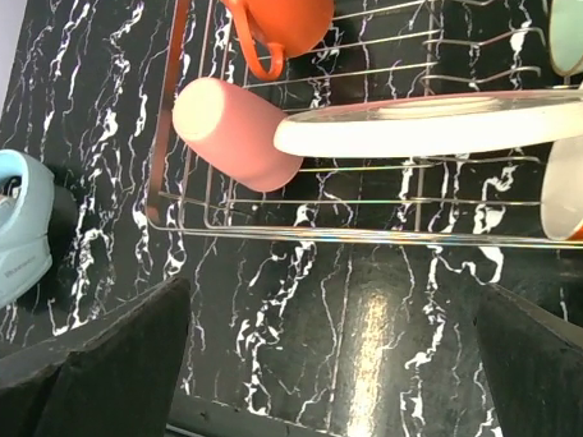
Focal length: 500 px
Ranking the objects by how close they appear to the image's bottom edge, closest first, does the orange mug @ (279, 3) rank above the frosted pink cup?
no
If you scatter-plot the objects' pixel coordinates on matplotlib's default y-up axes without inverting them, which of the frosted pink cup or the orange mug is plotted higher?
the frosted pink cup
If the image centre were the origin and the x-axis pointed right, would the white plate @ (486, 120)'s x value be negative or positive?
positive
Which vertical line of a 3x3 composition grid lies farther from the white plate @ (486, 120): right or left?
left
